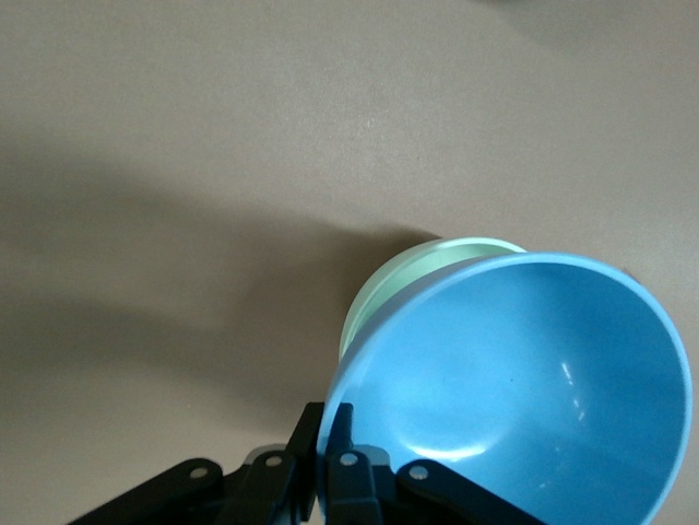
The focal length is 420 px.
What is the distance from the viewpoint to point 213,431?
25.8 cm

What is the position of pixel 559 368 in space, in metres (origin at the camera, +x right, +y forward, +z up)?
(0.084, 0.170, -0.041)

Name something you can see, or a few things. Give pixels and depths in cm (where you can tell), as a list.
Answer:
- pale mint-green bowl (402, 276)
- sky-blue bowl (524, 382): 17.5 cm

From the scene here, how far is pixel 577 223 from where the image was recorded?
29.1 cm

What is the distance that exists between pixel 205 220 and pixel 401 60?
0.137 metres

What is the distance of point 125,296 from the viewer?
8.80 inches

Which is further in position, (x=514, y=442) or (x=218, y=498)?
(x=514, y=442)

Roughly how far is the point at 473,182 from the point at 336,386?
0.583 ft

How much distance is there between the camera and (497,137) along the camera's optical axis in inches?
10.15

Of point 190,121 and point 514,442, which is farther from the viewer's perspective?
point 190,121

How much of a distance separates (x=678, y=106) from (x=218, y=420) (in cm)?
36.9

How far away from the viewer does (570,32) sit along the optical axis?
9.95 inches

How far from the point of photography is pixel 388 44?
0.226 metres

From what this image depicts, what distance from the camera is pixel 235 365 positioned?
25.1 centimetres

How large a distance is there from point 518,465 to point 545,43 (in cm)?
23.3

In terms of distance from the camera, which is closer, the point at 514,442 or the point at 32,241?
the point at 514,442

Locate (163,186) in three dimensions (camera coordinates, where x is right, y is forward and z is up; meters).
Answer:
(-0.097, 0.214, 0.041)

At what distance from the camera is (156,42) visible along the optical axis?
0.197 metres
